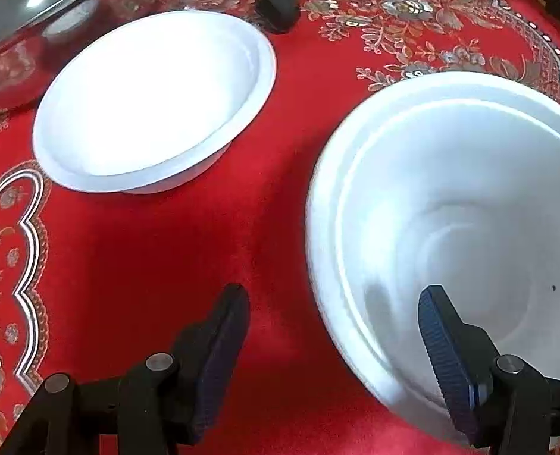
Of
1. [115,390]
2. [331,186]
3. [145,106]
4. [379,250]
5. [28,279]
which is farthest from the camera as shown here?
[145,106]

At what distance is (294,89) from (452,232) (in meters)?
0.127

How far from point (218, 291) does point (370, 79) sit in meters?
0.158

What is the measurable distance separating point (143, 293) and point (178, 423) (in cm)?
10.6

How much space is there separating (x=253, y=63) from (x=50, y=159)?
0.362 ft

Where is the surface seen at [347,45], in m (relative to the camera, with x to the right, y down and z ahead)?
(0.045, -0.128, 0.233)

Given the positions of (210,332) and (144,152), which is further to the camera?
(144,152)

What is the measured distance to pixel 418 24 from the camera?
0.800 feet

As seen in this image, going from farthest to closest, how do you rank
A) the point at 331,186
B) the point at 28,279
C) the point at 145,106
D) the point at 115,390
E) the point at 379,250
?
1. the point at 145,106
2. the point at 28,279
3. the point at 379,250
4. the point at 331,186
5. the point at 115,390

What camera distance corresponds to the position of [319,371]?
14.4 centimetres

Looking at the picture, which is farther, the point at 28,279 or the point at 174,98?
the point at 174,98

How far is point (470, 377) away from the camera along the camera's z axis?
0.070 metres

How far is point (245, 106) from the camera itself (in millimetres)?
151

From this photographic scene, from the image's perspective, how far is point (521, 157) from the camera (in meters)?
0.145

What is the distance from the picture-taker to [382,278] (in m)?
0.145

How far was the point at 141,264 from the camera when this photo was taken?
17.1 centimetres

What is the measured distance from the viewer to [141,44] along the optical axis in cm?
19.4

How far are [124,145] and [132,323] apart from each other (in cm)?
10.2

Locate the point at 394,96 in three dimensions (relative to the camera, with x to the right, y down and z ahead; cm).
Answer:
(4.3, -5.1, 13.1)

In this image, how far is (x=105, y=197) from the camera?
0.621ft

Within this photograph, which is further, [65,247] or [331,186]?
[65,247]

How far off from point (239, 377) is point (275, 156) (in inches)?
4.42

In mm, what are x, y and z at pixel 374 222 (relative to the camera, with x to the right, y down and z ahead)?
(37, -2, 140)
